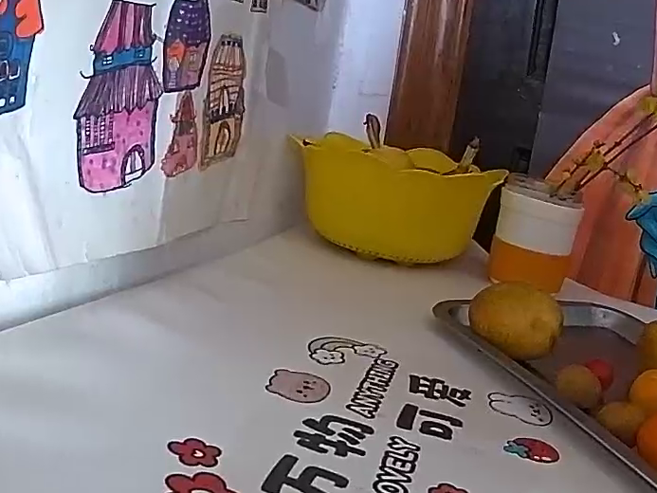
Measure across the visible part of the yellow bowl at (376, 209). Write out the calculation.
Actual span: about 16.5 cm
Opposite edges: (306, 193), (478, 220)
Apparent span = sqrt((478 - 306)^2 + (220 - 193)^2) = 174 px
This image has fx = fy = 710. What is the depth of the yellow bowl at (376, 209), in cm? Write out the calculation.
Depth = focal length * actual span / apparent span = 710 * 16.5 / 174 = 67.3 cm
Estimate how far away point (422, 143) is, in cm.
76.5
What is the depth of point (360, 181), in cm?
60.6
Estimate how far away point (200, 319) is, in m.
0.43
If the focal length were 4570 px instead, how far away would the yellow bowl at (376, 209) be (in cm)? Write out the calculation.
Depth = focal length * actual span / apparent span = 4570 * 16.5 / 174 = 433.4 cm
